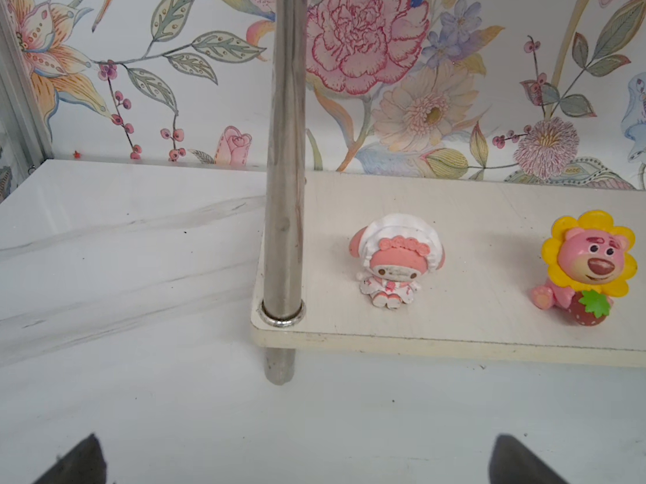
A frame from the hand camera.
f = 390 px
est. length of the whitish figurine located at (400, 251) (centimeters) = 6
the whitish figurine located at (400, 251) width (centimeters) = 4
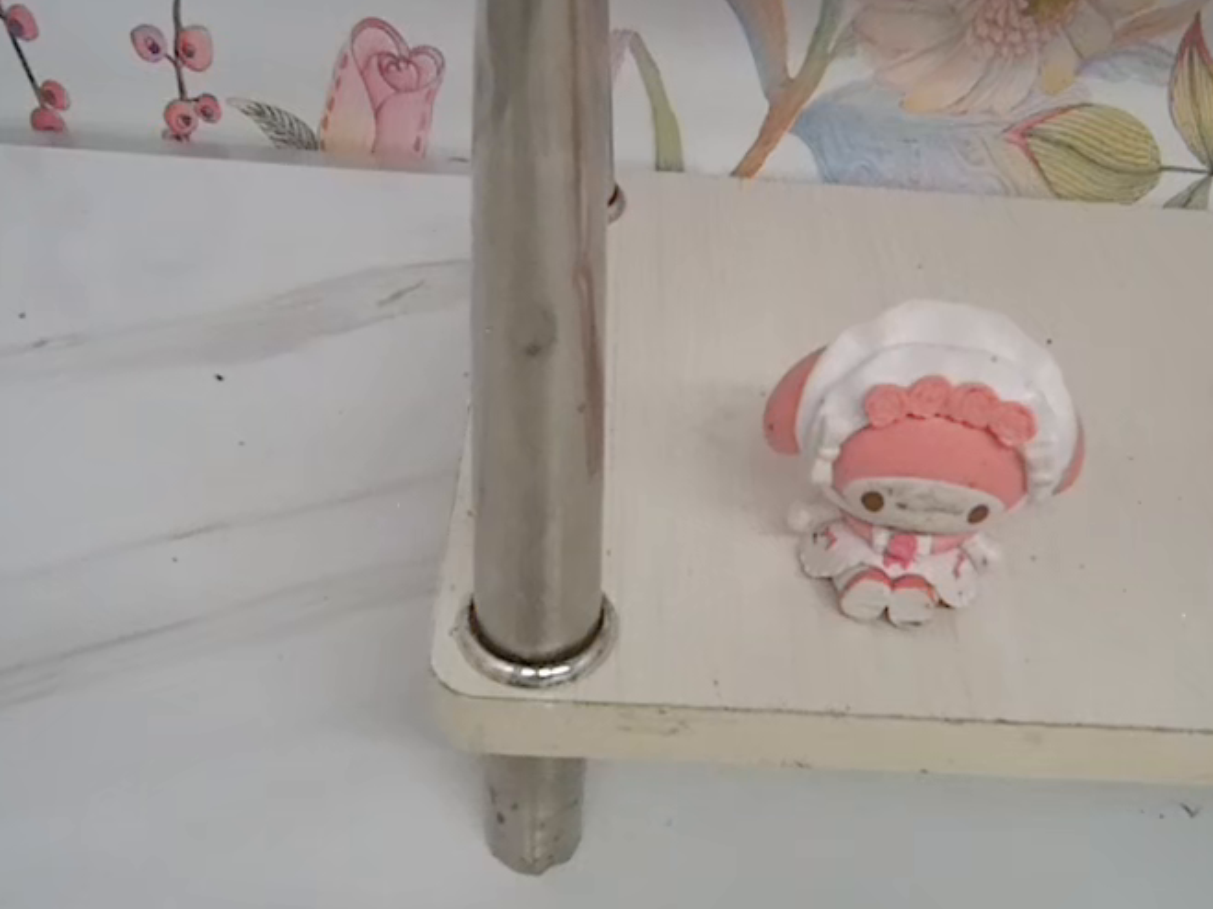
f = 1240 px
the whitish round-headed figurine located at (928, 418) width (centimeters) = 6
